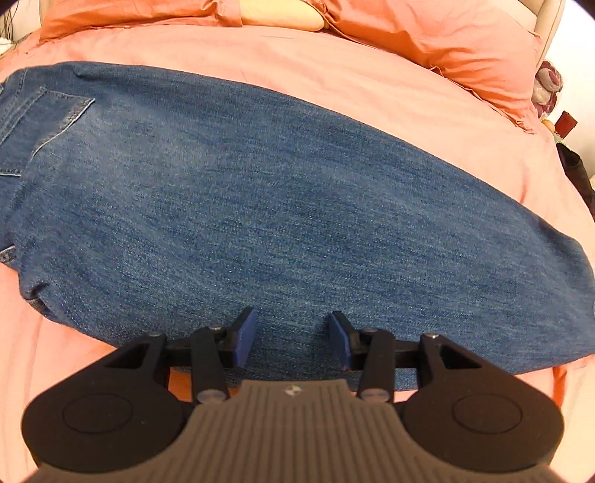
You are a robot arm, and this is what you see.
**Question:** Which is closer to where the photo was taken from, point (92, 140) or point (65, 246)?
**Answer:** point (65, 246)

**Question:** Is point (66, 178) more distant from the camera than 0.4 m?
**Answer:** no

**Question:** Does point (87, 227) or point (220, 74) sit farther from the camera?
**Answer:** point (220, 74)

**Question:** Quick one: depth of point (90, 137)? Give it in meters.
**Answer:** 0.168 m

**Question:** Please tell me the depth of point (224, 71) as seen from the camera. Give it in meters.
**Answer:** 0.283 m

